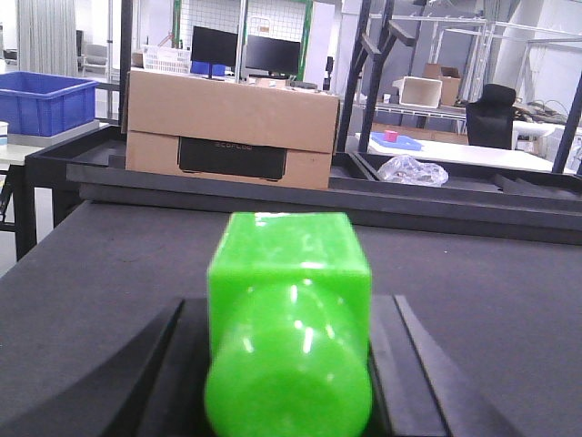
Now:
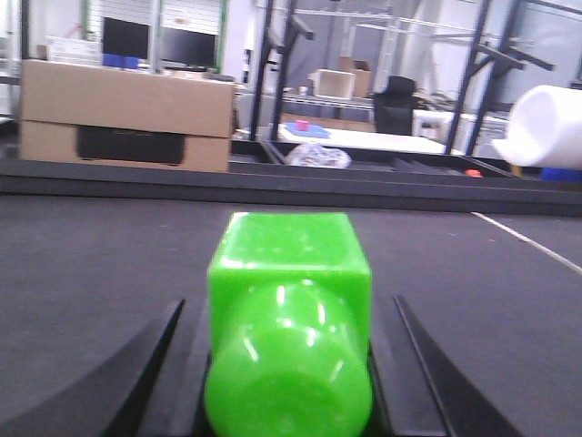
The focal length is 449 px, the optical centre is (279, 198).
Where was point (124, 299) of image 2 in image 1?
hidden
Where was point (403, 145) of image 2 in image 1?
[502, 160]
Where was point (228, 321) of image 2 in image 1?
on the gripper
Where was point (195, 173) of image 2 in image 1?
[294, 189]
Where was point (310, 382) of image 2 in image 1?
moved
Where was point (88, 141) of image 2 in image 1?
[190, 153]
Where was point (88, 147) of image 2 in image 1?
[190, 159]
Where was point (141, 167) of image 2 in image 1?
[240, 182]
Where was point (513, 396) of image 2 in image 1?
out of view
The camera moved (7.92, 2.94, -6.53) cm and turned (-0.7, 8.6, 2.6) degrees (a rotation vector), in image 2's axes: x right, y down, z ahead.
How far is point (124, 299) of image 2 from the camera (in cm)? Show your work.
In image 1: hidden, so can't triangulate
Depth ≈ 64.7 cm
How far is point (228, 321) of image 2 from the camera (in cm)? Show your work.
In image 1: it moves with the camera, so can't triangulate
Depth ≈ 9.0 cm
